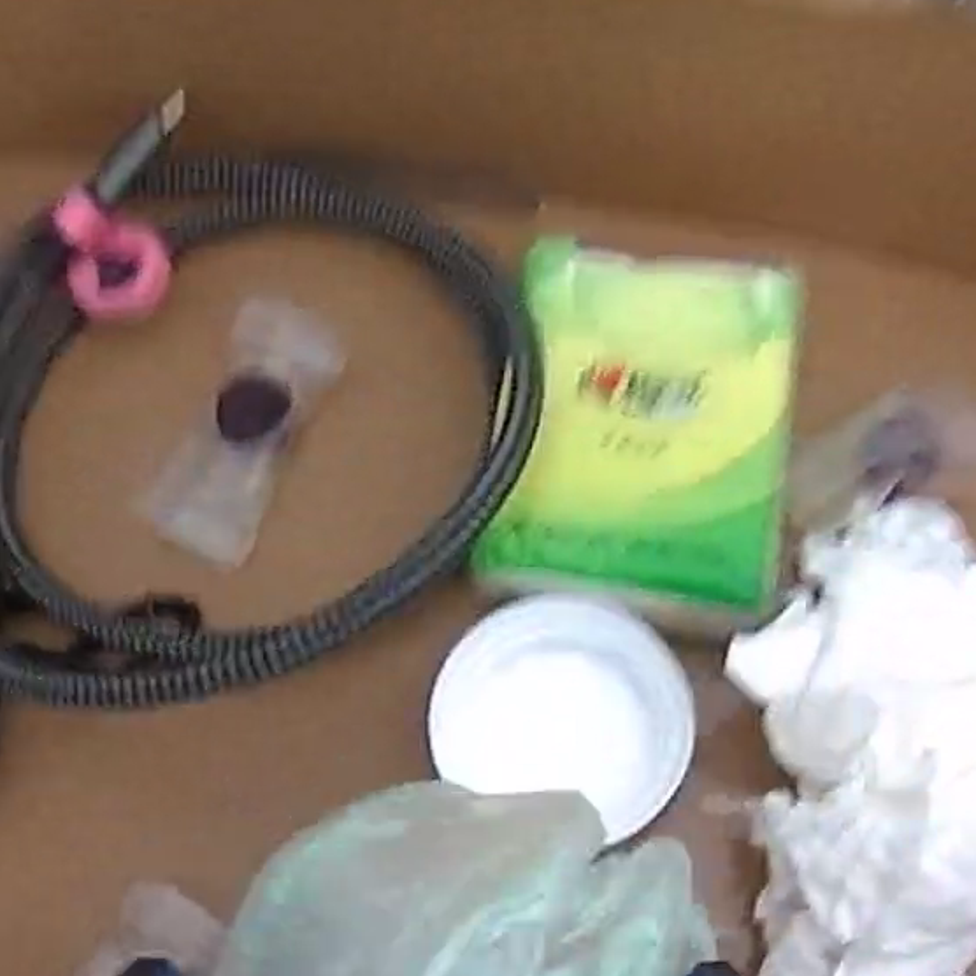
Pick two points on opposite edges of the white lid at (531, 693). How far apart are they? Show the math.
Real size ≈ 4.2 cm
Opposite edges: (444, 661), (692, 753)
Apparent size = √((692 − 444)² + (753 − 661)²) = 265 px
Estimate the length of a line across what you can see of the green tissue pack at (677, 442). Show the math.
Real size ≈ 4.2 cm
Opposite edges: (537, 423), (788, 458)
Apparent size = √((788 − 537)² + (458 − 423)²) = 253 px
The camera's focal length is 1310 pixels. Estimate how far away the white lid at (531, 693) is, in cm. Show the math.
Distance from the camera = focal length × real size ÷ apparent size = 1310 × 4.2 ÷ 265 = 20.8 cm
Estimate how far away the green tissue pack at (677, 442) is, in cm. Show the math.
Distance from the camera = focal length × real size ÷ apparent size = 1310 × 4.2 ÷ 253 = 21.7 cm
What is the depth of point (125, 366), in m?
0.250
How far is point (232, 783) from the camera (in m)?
0.225
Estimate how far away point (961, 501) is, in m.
0.227
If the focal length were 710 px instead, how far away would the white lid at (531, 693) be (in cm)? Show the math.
Distance from the camera = focal length × real size ÷ apparent size = 710 × 4.2 ÷ 265 = 11.3 cm
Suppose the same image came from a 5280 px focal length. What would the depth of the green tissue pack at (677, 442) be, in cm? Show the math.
Distance from the camera = focal length × real size ÷ apparent size = 5280 × 4.2 ÷ 253 = 87.7 cm
